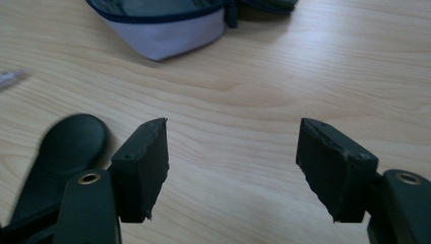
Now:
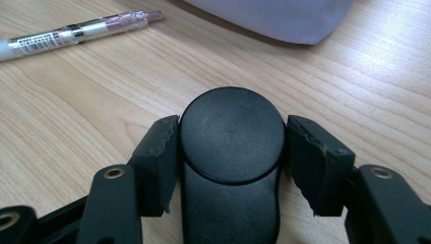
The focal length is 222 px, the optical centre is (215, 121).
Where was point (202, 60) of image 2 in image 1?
[59, 98]
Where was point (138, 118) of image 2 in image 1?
[10, 150]
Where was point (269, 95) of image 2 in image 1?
[103, 111]
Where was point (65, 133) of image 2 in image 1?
out of view
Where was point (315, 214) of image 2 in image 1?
on the gripper
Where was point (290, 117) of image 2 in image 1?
on the gripper
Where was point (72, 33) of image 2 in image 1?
out of view
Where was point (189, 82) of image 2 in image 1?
[49, 117]
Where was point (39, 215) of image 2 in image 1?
out of view
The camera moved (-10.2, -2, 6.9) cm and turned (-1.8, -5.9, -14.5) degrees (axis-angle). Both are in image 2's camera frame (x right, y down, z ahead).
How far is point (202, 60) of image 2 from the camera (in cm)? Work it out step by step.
Match in image 1: (59, 98)
Lens distortion: small
With the camera's turn undone = (59, 98) rotated by (1.8, 5.9, 14.5) degrees = (101, 59)
Shift in x = 101 − 202 = -101 px
Pixels from centre = 101 − 215 = -114 px
Depth = (focal length × move right − pixels from centre × move ahead) / shift = (222 × (-10.2) − (-114) × 6.9) / (-101) = (-2264.4 − (-786.6)) / (-101) = -1477.8 / (-101) = 14.6 cm
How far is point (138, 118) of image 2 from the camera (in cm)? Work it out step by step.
Match in image 1: (10, 150)
Lens distortion: small
With the camera's turn undone = (10, 150) rotated by (1.8, 5.9, 14.5) degrees = (49, 96)
Shift in x = 49 − 138 = -89 px
Pixels from centre = 49 − 215 = -166 px
Depth = (focal length × move right − pixels from centre × move ahead) / shift = (222 × (-10.2) − (-166) × 6.9) / (-89) = (-2264.4 − (-1145.4)) / (-89) = -1119 / (-89) = 12.6 cm
